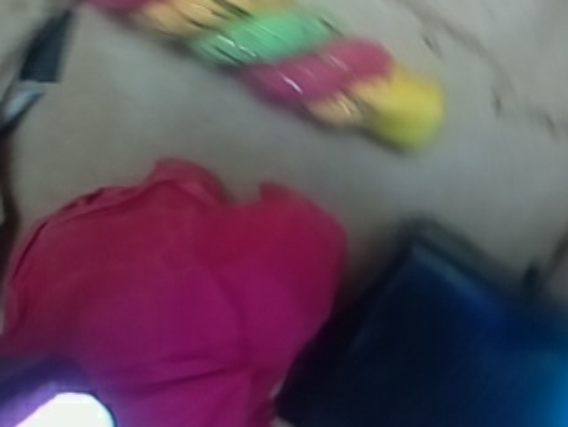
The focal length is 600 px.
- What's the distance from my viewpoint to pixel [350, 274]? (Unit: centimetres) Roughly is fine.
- 11 centimetres
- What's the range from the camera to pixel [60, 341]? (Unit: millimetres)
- 80 millimetres
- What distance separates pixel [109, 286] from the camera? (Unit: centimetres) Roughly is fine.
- 8 centimetres
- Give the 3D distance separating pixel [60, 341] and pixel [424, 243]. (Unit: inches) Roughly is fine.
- 2 inches
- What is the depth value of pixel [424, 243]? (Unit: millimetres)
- 95 millimetres
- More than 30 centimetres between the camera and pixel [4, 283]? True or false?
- False
